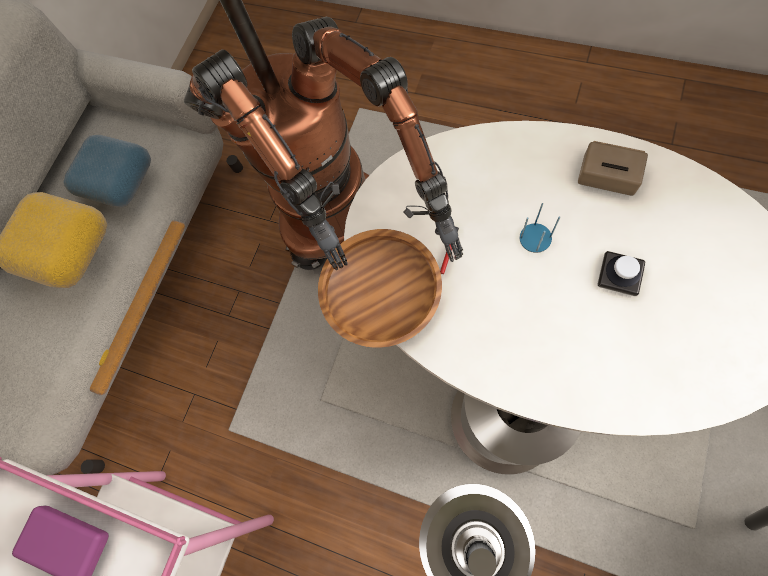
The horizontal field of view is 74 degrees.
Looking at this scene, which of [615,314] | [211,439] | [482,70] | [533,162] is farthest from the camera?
[482,70]

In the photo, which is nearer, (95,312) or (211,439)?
(95,312)

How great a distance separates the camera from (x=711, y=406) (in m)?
1.42

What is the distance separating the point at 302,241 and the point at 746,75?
91.61 inches

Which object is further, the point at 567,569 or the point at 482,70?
the point at 482,70

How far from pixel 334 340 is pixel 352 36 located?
1763mm

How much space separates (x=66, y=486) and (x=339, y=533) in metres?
1.06

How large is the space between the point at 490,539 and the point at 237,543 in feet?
4.51

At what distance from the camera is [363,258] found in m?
1.66

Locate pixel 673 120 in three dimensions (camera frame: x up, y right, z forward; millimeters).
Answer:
(818, 1414, 2505)

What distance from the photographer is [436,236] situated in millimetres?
1679

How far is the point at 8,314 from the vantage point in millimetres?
2090

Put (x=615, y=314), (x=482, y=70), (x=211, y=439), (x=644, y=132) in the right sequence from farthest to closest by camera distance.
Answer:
1. (x=482, y=70)
2. (x=644, y=132)
3. (x=211, y=439)
4. (x=615, y=314)

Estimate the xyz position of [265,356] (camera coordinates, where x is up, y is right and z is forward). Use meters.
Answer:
(-0.315, -0.544, 2.355)

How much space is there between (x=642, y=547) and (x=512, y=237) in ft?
4.29

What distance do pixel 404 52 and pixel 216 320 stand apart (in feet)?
5.78

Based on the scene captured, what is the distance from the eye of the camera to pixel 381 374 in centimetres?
225.5

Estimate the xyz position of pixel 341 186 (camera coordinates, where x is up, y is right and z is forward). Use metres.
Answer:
(0.397, -0.166, 2.008)

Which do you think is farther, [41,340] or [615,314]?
[41,340]

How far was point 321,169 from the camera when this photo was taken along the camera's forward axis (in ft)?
5.71

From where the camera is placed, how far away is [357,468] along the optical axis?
2.15m

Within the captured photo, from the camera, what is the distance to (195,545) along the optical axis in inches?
58.37

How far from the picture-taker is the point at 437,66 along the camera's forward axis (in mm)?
2776
